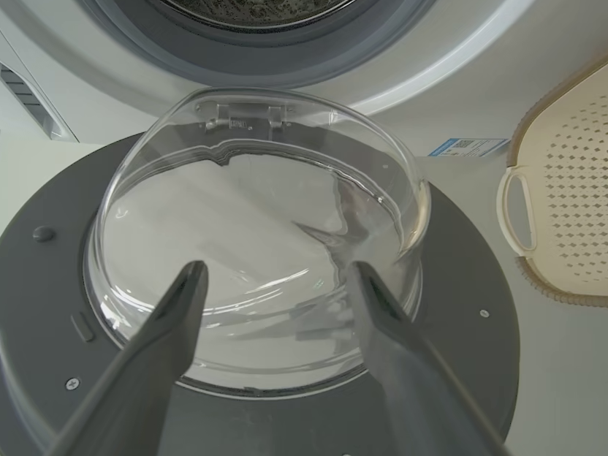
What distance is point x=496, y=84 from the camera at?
Maybe 42.1 cm.
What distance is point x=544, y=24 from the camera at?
Maybe 33.5 cm.
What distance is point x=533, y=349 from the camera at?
Maybe 60.3 cm.
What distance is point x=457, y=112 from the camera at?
Maybe 47.9 cm.
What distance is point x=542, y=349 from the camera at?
Maybe 58.5 cm.
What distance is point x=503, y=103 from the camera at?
Maybe 45.5 cm.
